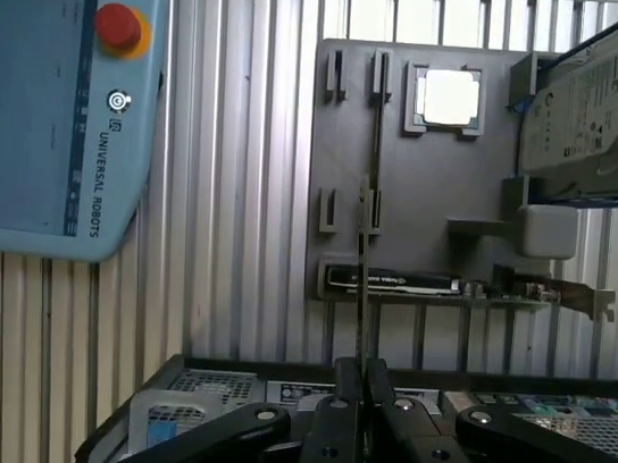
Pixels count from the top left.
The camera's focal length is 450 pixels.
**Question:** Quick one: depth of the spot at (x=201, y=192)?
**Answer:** Somewhere near 14.9 in.

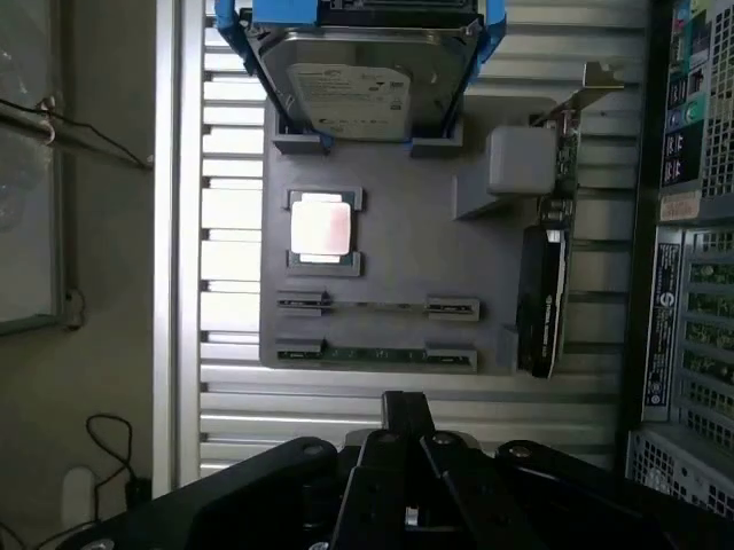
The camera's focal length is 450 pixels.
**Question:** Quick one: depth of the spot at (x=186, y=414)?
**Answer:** Somewhere near 13.9 in.

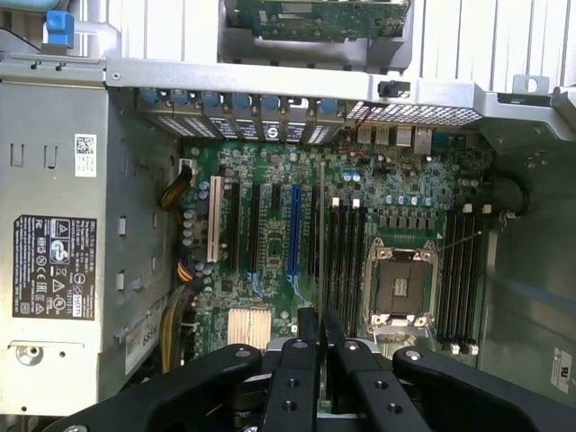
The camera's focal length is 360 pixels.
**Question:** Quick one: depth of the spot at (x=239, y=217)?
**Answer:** Somewhere near 14.3 in.

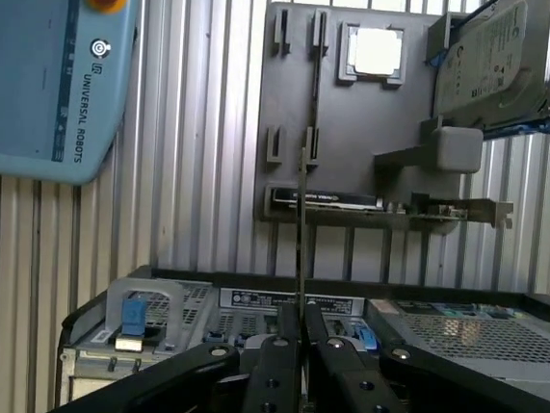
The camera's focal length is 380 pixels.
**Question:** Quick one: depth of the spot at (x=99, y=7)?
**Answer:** Somewhere near 12.9 in.

